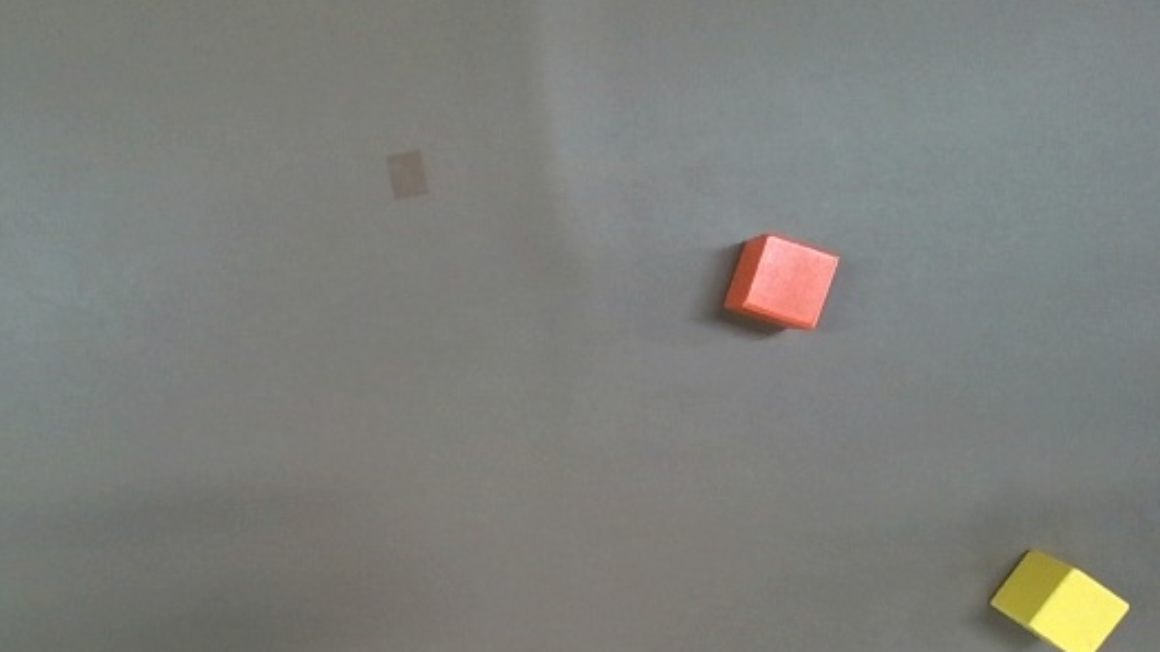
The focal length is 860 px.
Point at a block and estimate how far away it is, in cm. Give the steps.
Pixel: (1046, 597)
Opposite edges: (1039, 635), (1081, 572)
Size in pixels = √((1081 - 1039)² + (635 - 572)²) = 76 px
Real size ≈ 4.9 cm
Depth = focal length · real size / size in pixels = 860 · 4.9 / 76 = 55.4 cm
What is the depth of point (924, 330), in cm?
58.9
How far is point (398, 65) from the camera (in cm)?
56.8
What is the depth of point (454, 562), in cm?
61.0
